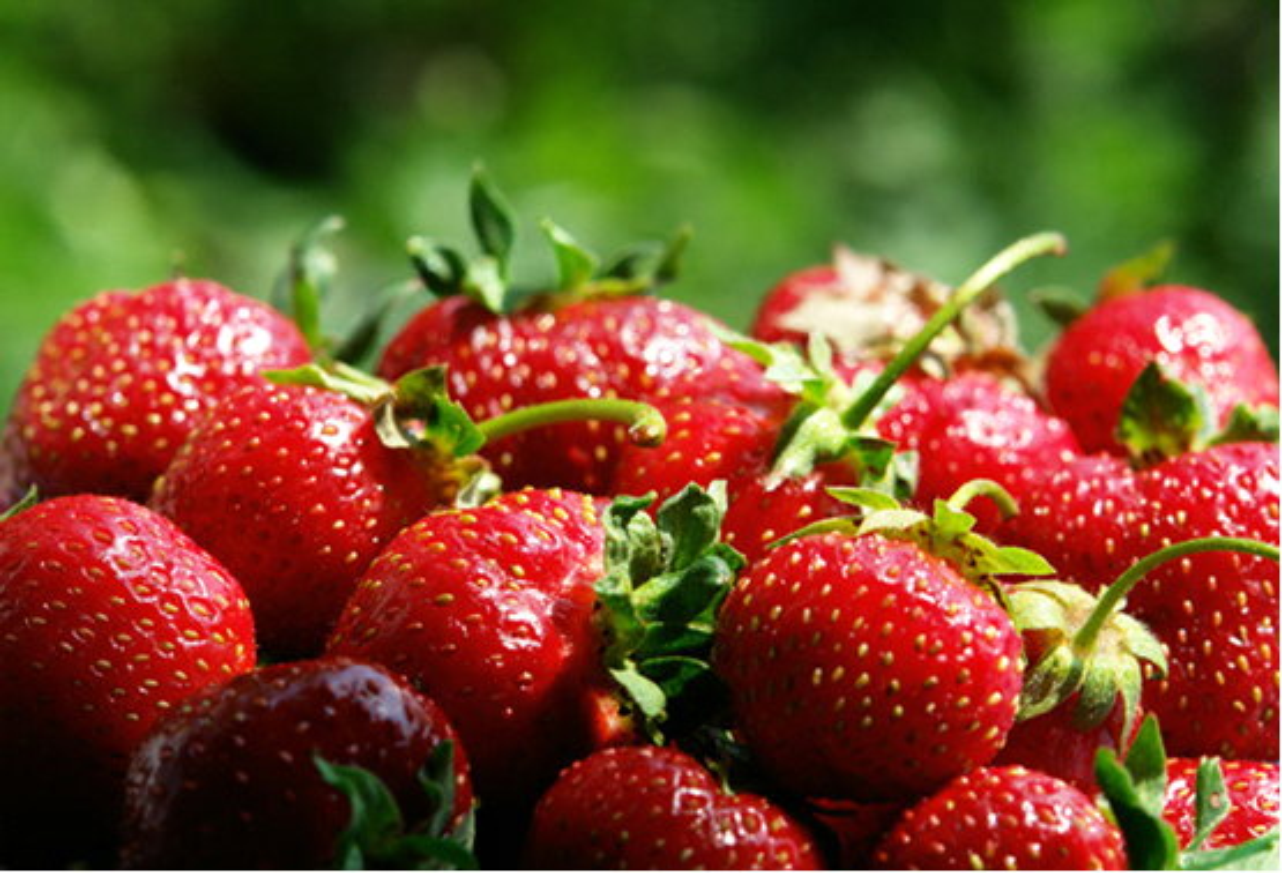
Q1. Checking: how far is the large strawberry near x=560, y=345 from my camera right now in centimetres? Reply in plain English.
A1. 26.7 centimetres.

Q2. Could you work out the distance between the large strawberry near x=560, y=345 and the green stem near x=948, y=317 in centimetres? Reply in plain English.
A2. Roughly 4.2 centimetres.

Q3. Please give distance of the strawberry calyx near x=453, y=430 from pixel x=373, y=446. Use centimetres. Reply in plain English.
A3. They're about 0.8 centimetres apart.

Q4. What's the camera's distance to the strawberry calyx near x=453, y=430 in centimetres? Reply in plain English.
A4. It's about 24.3 centimetres away.

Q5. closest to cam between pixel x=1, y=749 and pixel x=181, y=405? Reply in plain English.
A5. Pixel x=1, y=749 is closest.

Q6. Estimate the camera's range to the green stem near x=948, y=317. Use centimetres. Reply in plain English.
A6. 24.8 centimetres, roughly.

